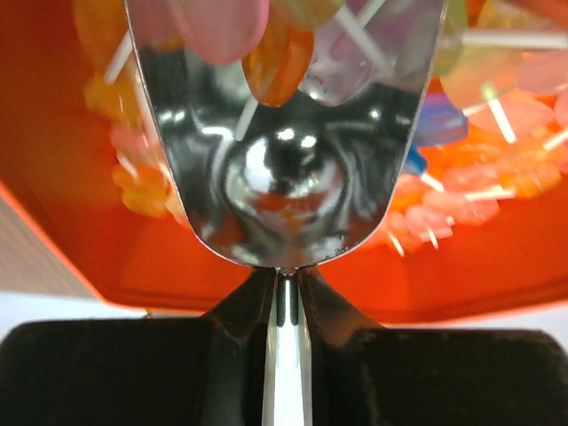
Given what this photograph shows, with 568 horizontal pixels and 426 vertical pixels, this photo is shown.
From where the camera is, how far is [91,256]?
6.23 inches

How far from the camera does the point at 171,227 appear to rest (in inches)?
7.42

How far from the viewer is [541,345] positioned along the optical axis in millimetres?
34

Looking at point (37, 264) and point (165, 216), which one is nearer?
point (165, 216)

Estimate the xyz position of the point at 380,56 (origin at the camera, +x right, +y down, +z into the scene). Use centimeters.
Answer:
(2.3, -4.1, 8.8)

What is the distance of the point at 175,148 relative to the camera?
9.9 centimetres

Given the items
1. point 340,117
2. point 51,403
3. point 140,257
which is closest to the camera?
point 51,403

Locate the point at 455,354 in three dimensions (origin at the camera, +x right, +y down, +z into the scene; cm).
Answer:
(1.5, 1.3, 3.2)

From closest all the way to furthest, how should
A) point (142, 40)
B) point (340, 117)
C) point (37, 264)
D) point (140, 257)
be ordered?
point (142, 40), point (340, 117), point (140, 257), point (37, 264)

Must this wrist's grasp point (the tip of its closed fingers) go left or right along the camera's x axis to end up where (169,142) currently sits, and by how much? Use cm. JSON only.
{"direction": "left", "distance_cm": 3.2}

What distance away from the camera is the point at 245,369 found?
0.048 meters

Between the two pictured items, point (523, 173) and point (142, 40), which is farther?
point (523, 173)

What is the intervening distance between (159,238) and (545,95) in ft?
0.568

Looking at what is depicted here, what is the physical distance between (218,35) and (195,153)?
0.033m

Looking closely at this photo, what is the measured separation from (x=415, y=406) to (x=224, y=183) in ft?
0.289

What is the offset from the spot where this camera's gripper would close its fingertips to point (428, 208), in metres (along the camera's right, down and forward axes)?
(0.068, -0.023, 0.020)

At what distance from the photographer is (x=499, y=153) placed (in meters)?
0.130

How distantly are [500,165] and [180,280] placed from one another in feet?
0.515

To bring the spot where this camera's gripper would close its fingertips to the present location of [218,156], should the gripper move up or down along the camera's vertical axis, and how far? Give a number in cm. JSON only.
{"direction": "up", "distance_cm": 3.6}

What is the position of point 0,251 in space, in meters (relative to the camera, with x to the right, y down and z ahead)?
(-0.238, 0.027, 0.283)

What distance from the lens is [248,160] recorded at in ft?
0.350

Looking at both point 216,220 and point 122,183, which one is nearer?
point 216,220

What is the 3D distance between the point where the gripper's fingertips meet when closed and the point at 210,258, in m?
0.061

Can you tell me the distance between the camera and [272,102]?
98mm

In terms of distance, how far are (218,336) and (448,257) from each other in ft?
0.536

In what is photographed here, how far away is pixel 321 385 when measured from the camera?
5.2 centimetres
